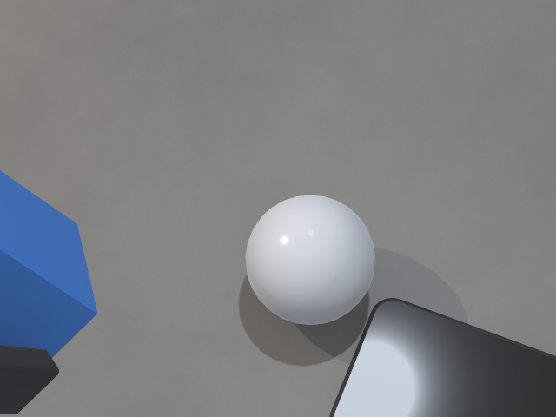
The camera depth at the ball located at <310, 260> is 650 mm.
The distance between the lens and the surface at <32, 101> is 746 mm.
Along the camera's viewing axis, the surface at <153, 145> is 735 mm out.
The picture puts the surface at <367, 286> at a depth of 670 mm.
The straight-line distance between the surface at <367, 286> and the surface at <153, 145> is 134 mm.
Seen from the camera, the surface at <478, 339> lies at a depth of 683 mm.
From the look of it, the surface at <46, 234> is 551 mm from the camera.
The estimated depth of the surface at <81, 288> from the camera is 539 mm.
